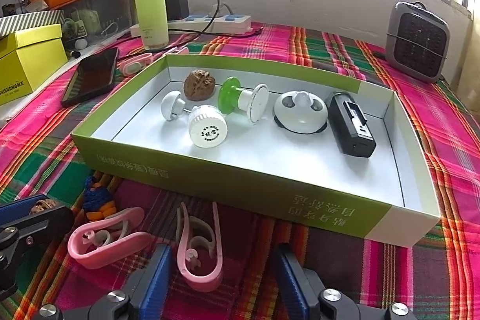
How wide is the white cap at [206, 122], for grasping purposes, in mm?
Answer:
27 mm
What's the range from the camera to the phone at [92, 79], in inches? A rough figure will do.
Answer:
11 in
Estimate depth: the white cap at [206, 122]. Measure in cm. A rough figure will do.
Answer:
16 cm
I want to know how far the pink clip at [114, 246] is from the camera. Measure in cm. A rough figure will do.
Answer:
11 cm
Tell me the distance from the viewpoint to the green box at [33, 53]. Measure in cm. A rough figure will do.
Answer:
29 cm
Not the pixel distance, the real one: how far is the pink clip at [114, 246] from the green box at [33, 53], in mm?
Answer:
441 mm
